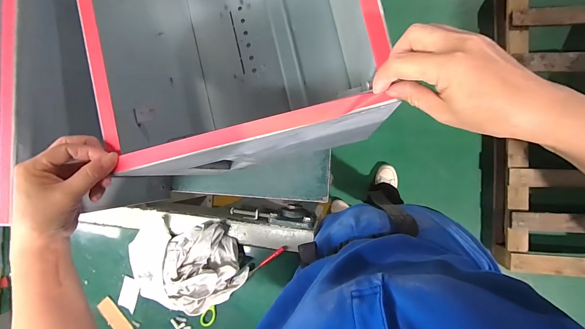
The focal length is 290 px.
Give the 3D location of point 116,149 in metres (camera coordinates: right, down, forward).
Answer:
(-0.183, -0.016, 0.298)

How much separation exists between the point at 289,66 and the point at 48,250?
0.47 metres

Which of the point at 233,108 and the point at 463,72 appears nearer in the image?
the point at 463,72

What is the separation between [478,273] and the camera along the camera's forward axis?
0.32 metres

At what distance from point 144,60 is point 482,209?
130.3 cm

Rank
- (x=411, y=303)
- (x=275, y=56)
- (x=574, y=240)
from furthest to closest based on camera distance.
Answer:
1. (x=574, y=240)
2. (x=275, y=56)
3. (x=411, y=303)

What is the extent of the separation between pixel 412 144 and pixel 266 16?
85.8 centimetres

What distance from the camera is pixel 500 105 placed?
190 millimetres

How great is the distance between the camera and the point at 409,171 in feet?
4.01

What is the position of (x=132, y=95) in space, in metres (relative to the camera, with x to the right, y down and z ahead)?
(-0.257, -0.111, 0.462)

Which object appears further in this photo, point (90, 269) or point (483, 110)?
point (90, 269)

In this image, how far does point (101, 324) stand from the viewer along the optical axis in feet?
2.04

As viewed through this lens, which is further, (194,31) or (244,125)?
(194,31)

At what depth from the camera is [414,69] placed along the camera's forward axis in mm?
205

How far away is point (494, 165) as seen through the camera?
115.4 centimetres

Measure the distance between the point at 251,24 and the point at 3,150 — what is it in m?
0.46

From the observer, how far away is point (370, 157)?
1253 mm

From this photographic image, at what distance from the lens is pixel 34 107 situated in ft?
1.13

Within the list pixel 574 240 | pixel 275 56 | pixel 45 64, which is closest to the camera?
pixel 45 64

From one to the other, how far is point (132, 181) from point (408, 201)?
3.513 ft

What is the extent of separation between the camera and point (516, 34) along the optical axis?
1.11 meters

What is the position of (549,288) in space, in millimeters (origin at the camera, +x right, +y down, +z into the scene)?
(1021, 494, 1142)

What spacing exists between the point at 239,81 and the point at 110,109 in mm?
339
